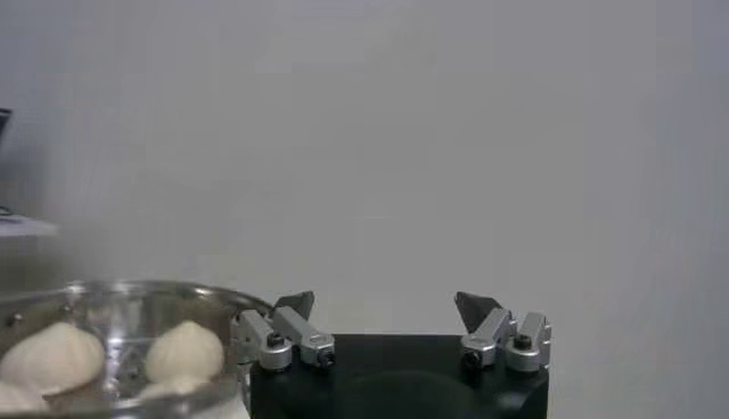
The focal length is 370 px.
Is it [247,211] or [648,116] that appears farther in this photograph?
[247,211]

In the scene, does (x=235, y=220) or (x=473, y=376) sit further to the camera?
(x=235, y=220)

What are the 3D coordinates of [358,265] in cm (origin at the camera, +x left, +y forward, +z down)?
(1.6, 57.9, 8.5)

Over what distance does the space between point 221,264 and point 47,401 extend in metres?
0.385

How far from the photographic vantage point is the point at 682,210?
0.404 meters

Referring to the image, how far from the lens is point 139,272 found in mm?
811

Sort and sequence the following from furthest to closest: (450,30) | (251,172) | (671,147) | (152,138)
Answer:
(152,138), (251,172), (450,30), (671,147)

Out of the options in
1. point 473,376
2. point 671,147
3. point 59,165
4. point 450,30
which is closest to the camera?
point 473,376

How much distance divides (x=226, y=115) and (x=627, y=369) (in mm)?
739

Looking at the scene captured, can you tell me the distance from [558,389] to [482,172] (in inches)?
11.32

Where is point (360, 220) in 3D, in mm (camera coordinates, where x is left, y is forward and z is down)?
(13, 581, 14)

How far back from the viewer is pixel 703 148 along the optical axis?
15.63 inches

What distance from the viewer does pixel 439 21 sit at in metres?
0.547

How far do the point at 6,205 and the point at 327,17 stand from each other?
1059 mm

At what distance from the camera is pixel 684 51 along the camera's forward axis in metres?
0.415

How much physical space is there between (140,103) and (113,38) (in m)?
0.205

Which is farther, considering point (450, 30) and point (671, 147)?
point (450, 30)

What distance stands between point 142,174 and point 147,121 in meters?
0.119

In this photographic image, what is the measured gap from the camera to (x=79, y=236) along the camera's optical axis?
2.996 ft

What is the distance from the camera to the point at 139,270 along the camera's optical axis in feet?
2.659

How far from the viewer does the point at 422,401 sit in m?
0.125

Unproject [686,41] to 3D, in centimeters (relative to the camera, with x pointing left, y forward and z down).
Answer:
(-35.6, 41.5, -19.0)

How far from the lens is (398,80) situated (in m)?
0.568
